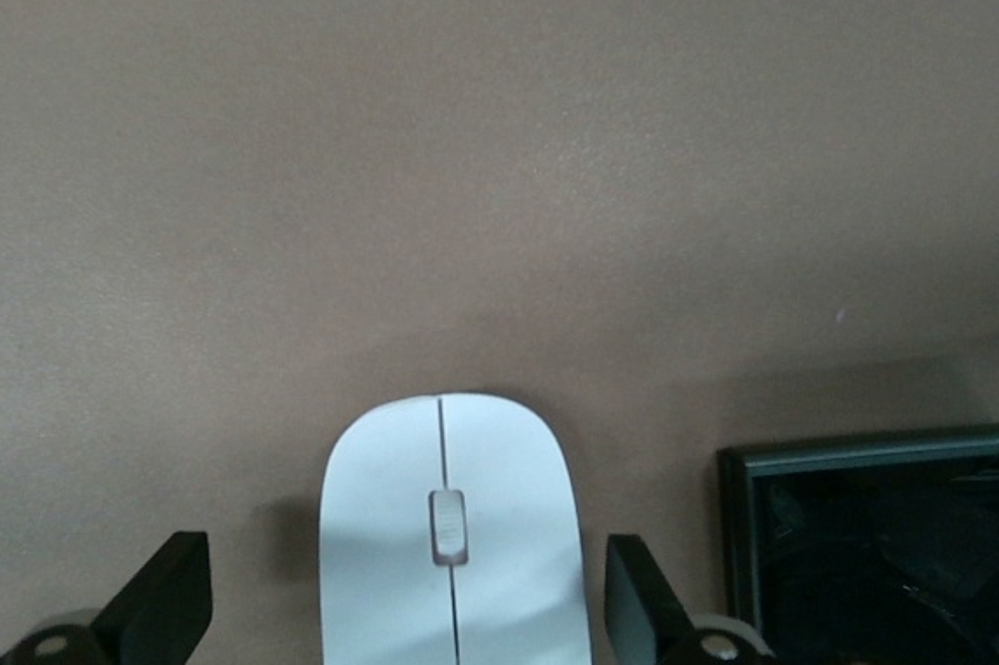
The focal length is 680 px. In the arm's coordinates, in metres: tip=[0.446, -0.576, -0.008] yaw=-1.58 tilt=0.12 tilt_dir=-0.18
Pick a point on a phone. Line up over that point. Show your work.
Phone: pixel (874, 552)
Spot straight below the gripper: (408, 579)
Gap right in the picture: about 0.106 m
Gap up in the picture: about 0.008 m
Picture right, in the arm's axes = (cos(yaw), sin(yaw)) = (cos(-1.58), sin(-1.58)) = (-0.009, -1.000)
Picture up, in the arm's axes = (-sin(yaw), cos(yaw)) = (1.000, -0.009)
Move = gap right * picture right + gap up * picture up = 0.106 * (-0.009, -1.000) + 0.008 * (1.000, -0.009) = (0.007, -0.106) m
New position = tip + move = (0.446, -0.576) + (0.007, -0.106) = (0.453, -0.682) m
Distance to move = sqrt(0.007^2 + (-0.106)^2) = 0.106 m
Lined up before moving (within 0.02 m)? 0.106 >= 0.02, so no
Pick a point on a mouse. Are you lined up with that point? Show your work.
Mouse: pixel (451, 570)
Spot straight below the gripper: (408, 579)
Gap right in the picture: about 0.010 m
Gap up in the picture: about 0.011 m
Picture right, in the arm's axes = (cos(yaw), sin(yaw)) = (cos(-1.58), sin(-1.58)) = (-0.009, -1.000)
Picture up, in the arm's axes = (-sin(yaw), cos(yaw)) = (1.000, -0.009)
Move = gap right * picture right + gap up * picture up = 0.010 * (-0.009, -1.000) + 0.011 * (1.000, -0.009) = (0.011, -0.010) m
New position = tip + move = (0.446, -0.576) + (0.011, -0.010) = (0.457, -0.586) m
Distance to move = sqrt(0.011^2 + (-0.010)^2) = 0.015 m
Lined up (within 0.02 m)? 0.015 < 0.02, so yes
